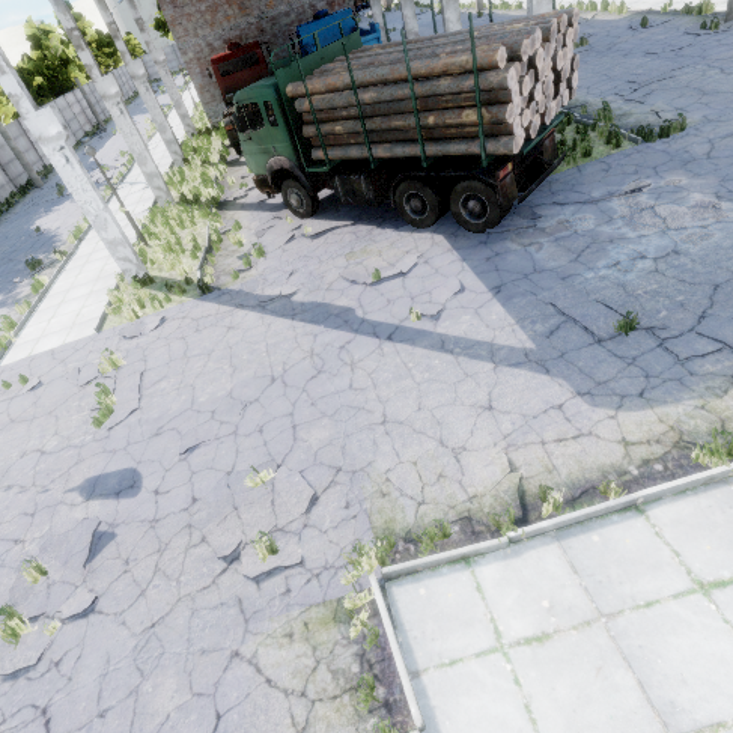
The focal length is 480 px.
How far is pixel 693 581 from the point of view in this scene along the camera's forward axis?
16.0ft

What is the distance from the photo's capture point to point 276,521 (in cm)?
661

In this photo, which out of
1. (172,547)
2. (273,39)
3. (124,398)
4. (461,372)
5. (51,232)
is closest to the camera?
(172,547)

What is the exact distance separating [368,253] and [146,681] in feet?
31.3

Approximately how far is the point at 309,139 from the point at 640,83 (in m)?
11.1

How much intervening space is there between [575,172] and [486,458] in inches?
363

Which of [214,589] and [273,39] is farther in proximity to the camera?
[273,39]

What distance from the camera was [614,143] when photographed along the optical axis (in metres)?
12.7

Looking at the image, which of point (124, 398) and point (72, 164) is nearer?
point (124, 398)

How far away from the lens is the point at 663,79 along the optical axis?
1567 cm

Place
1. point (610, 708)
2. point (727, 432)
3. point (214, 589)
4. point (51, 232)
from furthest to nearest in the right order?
point (51, 232), point (214, 589), point (727, 432), point (610, 708)

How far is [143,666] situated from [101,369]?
7.17 meters

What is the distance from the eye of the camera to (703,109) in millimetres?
13250

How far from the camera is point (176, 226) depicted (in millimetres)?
17561

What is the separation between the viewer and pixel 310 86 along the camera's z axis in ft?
36.8

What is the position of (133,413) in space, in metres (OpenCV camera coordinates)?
(-4.69, 0.94, 9.42)

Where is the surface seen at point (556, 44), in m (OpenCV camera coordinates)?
(3.70, -6.31, 9.75)

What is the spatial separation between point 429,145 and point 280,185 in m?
6.00

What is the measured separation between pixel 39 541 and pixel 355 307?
7.02 m

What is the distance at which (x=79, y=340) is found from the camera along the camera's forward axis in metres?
12.5

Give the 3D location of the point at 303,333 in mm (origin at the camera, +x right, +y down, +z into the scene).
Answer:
(-1338, -684, 10027)

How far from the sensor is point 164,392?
9.70 metres

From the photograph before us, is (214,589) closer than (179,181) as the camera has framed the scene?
Yes
